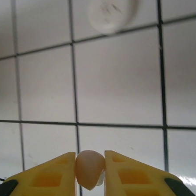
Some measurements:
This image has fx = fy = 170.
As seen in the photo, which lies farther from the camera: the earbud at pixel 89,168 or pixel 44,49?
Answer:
Pixel 44,49
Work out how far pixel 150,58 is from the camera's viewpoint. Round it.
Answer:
Approximately 0.18m
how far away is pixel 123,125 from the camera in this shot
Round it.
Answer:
Approximately 0.19m
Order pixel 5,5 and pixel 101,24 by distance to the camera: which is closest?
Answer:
Pixel 101,24
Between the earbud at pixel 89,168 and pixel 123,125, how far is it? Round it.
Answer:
Approximately 0.11m
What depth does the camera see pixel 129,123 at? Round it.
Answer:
Approximately 0.19m
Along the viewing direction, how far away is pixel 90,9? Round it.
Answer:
Approximately 0.18m
